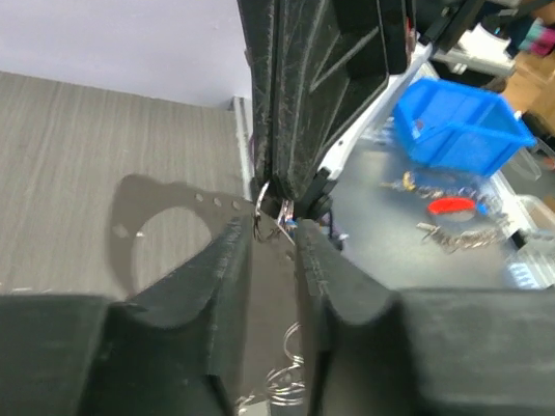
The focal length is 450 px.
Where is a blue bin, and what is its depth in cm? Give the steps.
Pixel: (460, 130)
Endpoints: (393, 112), (530, 147)
Apparent size = sqrt((530 - 393)**2 + (147 - 112)**2) = 141 px
Actual size ~ 27.2 cm
Depth = focal length * actual size / apparent size = 450 * 27.2 / 141 = 86.8 cm
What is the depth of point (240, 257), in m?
0.11
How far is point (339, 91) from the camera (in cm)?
17.6
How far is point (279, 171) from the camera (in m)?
0.14
